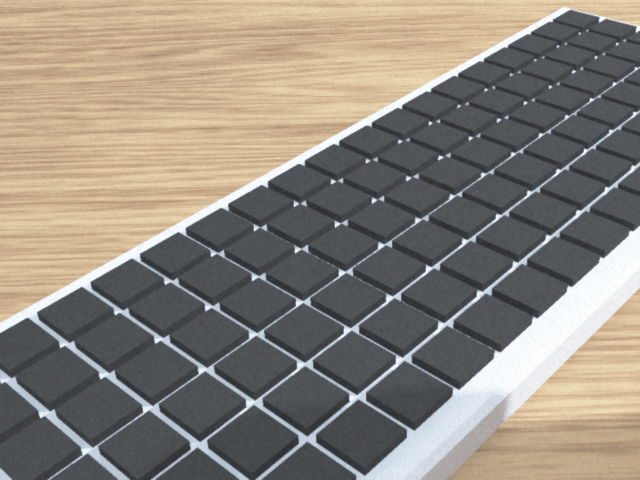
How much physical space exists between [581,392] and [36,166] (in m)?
0.234

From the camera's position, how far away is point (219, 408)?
0.766 ft

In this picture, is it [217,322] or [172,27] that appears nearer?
[217,322]

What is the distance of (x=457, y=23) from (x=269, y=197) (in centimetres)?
21.1

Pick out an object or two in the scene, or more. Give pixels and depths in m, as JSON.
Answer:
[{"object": "keyboard", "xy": [354, 288], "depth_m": 0.272}]

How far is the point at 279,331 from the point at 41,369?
0.066m

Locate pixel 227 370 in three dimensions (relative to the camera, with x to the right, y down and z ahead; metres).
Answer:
(-0.025, 0.035, 0.245)

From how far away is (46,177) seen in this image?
1.198 ft

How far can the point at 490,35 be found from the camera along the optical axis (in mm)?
464

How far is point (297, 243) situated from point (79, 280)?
0.070m

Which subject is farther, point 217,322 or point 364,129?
point 364,129

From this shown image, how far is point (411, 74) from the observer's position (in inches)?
16.93

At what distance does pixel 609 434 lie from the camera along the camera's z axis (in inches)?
9.59

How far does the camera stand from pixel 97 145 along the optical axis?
0.385m

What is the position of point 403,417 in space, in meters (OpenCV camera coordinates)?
(0.021, 0.045, 0.229)

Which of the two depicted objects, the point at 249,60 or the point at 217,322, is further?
the point at 249,60

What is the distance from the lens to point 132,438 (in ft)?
0.742

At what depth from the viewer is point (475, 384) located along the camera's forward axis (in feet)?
0.791
